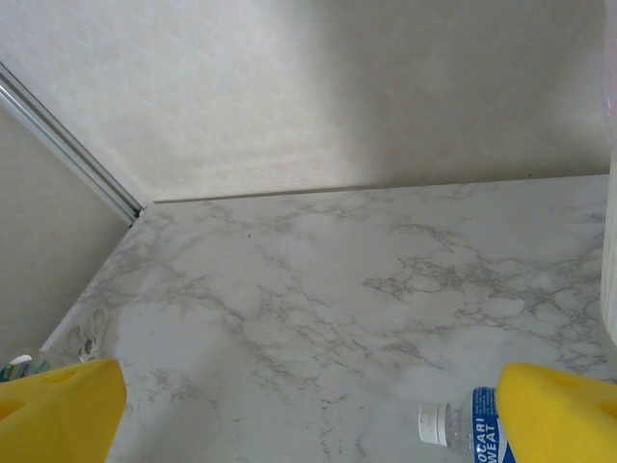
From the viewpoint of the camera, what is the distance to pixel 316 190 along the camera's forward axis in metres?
0.64

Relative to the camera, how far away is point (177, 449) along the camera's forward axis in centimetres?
42.3

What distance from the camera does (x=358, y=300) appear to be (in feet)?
1.50

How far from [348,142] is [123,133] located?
1.374 feet

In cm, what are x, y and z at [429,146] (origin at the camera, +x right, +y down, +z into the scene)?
(16.0, -11.7, 49.9)

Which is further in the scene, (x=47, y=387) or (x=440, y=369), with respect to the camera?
(x=440, y=369)

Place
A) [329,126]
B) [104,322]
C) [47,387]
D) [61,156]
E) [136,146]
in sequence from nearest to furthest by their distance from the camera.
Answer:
[47,387]
[329,126]
[104,322]
[136,146]
[61,156]

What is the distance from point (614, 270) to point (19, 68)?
0.85 metres

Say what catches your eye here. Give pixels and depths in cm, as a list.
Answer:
- bottle (458,427): 29.5 cm

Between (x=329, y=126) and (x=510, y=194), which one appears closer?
(x=510, y=194)

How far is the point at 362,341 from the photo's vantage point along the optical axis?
1.377 feet

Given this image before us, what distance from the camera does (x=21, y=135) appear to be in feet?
2.29

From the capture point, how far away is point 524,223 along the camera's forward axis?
17.15 inches

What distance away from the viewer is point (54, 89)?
2.117 ft

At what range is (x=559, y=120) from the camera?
16.45 inches

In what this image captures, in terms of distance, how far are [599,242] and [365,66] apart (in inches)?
12.32

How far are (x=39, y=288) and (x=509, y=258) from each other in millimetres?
797

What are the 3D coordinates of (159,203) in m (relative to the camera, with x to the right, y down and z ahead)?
(-0.323, -0.069, 0.823)
